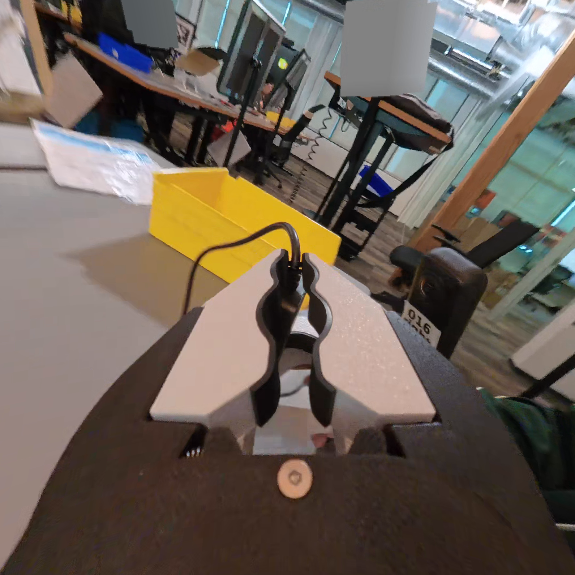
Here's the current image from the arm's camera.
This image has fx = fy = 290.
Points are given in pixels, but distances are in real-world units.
distance the spot at pixel (73,347) and the spot at pixel (42,346) -> 22 mm
whether the spot at pixel (170,198) is farther from the viewer than the spot at pixel (73,347)
(Y/N) -> Y
Need depth of the spot at pixel (143,259) from the camera. -> 425 mm
please estimate depth for the spot at pixel (42,346) -> 269 mm
